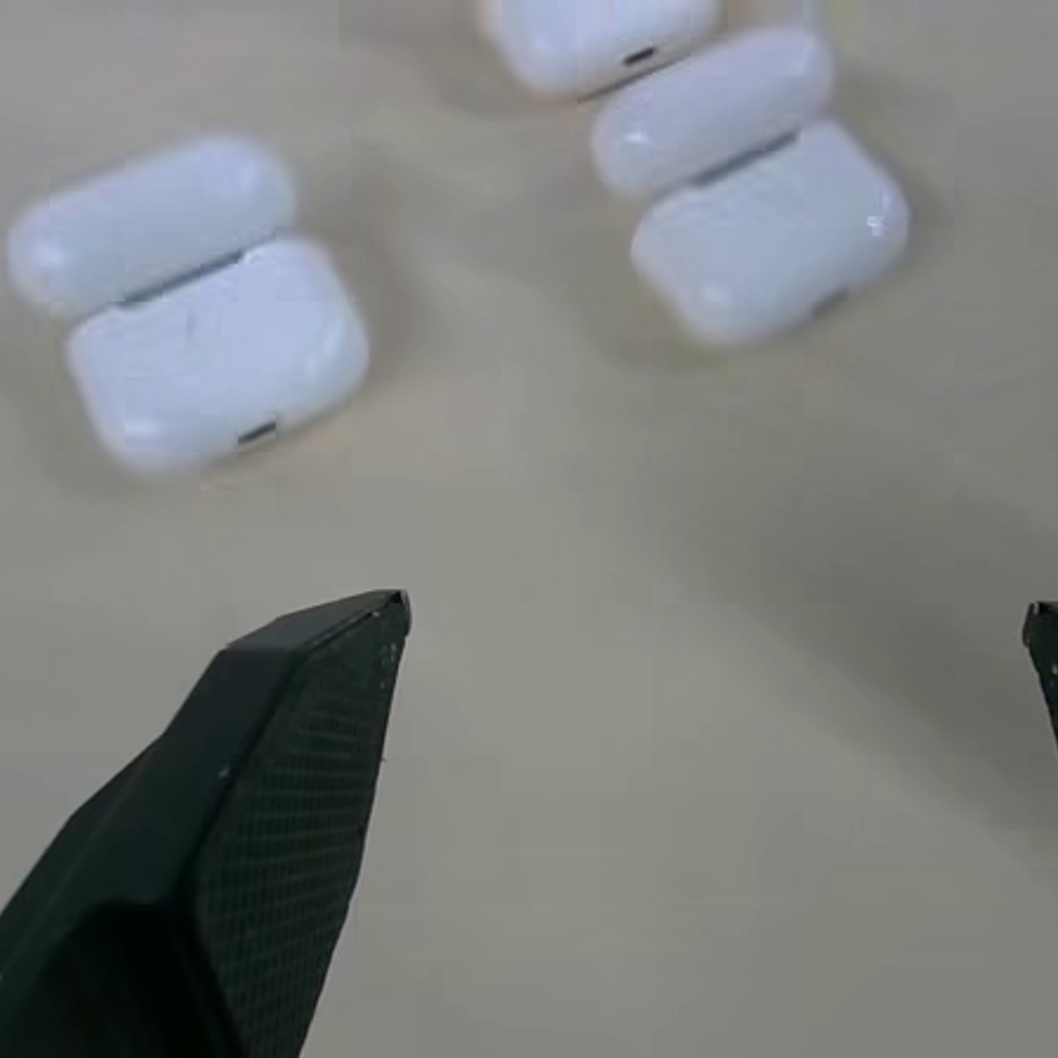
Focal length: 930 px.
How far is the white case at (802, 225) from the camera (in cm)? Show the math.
Real size: about 5.2 cm
Edge pixels: (663, 294), (894, 181)
Size in pixels = sqrt((894 - 663)^2 + (294 - 181)^2) = 257 px
Distance from the camera = focal length * real size / size in pixels = 930 * 5.2 / 257 = 18.8 cm
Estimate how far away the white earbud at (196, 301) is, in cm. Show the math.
Real size: about 5.2 cm
Edge pixels: (69, 363), (315, 244)
Size in pixels = sqrt((315 - 69)^2 + (363 - 244)^2) = 273 px
Distance from the camera = focal length * real size / size in pixels = 930 * 5.2 / 273 = 17.7 cm
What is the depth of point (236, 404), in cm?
17.0
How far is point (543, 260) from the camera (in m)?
0.19
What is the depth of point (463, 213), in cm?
19.1
